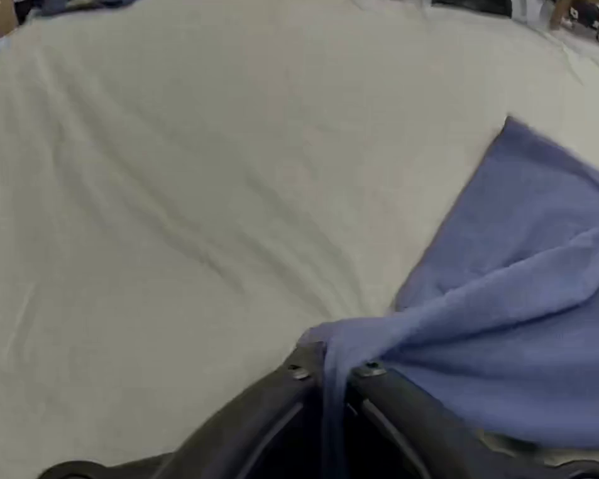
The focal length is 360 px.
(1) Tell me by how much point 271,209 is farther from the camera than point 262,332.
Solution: 0.062 metres
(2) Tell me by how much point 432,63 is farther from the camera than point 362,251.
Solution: 0.220 metres
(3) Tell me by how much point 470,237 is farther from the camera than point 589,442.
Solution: 0.135 metres
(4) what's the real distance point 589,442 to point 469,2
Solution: 1.454 metres
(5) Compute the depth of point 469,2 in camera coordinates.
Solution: 1.057 metres
